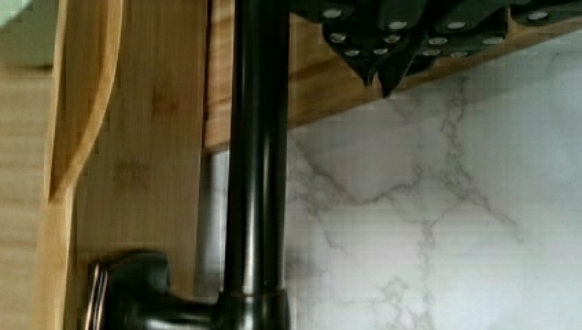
* **farthest of the surface at (310,271) and the surface at (150,292):** the surface at (310,271)
* **more remote of the surface at (98,308) and the surface at (2,300):** the surface at (2,300)
* **the surface at (397,268) depth value:** 22.5 cm
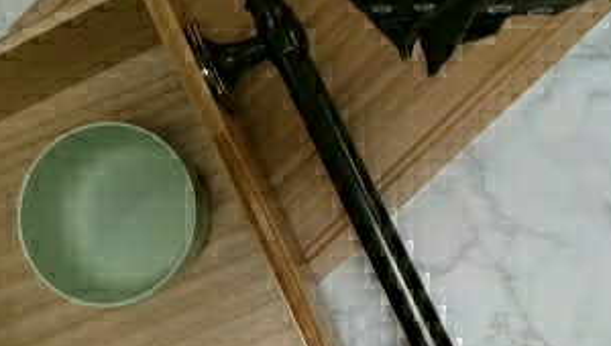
* **more remote of the surface at (21,253) and the surface at (33,43):** the surface at (21,253)
* **the surface at (53,70) depth value:** 40.9 cm
